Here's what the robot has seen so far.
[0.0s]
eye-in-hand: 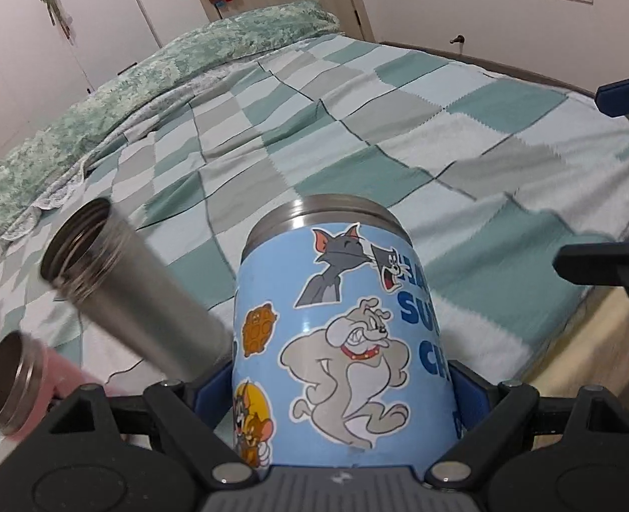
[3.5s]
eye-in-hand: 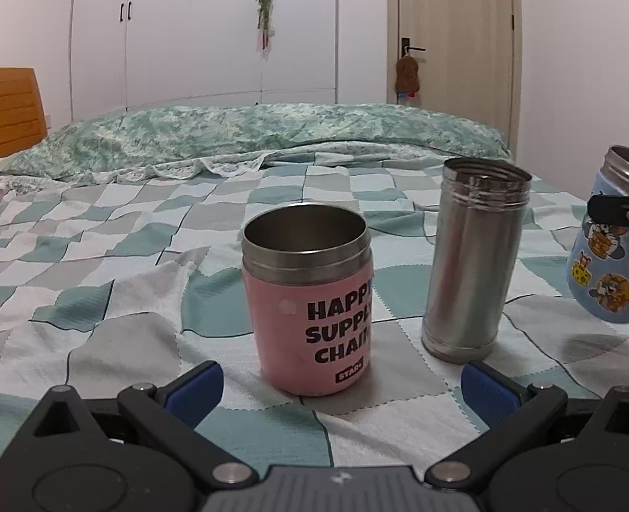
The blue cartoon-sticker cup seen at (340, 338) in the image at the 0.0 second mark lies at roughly 10 centimeters from the camera.
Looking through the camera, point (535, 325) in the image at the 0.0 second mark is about 18 centimeters away.
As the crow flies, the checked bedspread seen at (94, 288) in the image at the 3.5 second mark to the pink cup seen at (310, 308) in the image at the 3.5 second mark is 27 centimeters.
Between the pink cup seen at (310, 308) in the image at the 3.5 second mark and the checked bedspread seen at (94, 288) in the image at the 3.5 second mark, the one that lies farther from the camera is the checked bedspread.
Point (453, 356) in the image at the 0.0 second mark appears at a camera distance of 20 centimeters.
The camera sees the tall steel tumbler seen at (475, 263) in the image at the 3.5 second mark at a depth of 24 centimeters.
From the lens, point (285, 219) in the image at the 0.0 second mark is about 14 centimeters away.
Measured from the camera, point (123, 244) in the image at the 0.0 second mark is 19 centimeters away.
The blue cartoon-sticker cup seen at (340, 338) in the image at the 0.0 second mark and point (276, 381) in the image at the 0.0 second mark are 2 centimeters apart.
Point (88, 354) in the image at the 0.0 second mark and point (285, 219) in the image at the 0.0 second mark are 33 centimeters apart.
